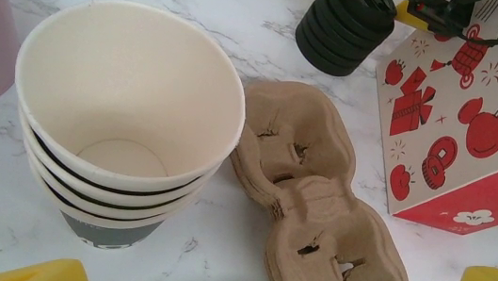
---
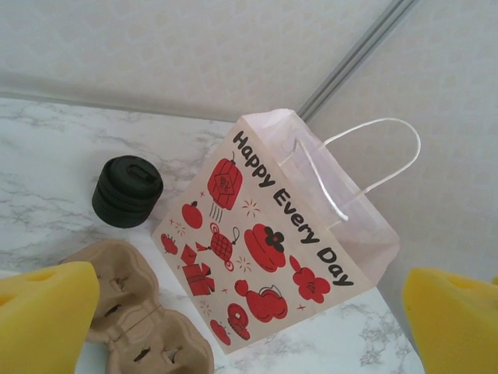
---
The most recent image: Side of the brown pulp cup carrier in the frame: left.
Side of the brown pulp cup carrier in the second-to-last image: right.
